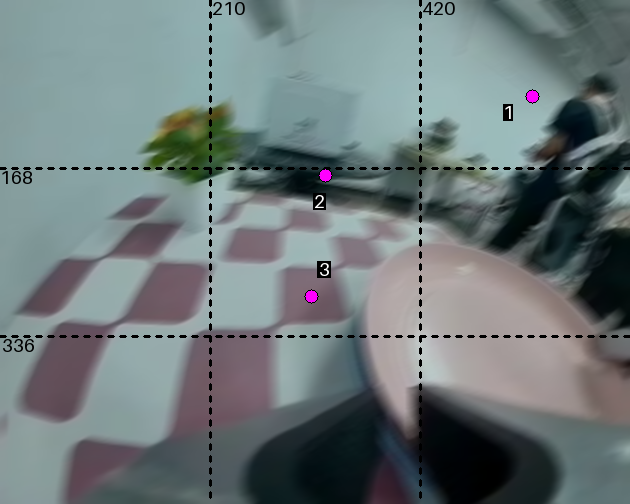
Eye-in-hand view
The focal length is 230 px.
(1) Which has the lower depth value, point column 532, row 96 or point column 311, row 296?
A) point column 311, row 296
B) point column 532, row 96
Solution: A)
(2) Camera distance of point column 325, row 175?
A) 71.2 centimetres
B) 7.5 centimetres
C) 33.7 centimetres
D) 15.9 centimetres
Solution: A)
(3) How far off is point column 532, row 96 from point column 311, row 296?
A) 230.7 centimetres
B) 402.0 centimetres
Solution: B)
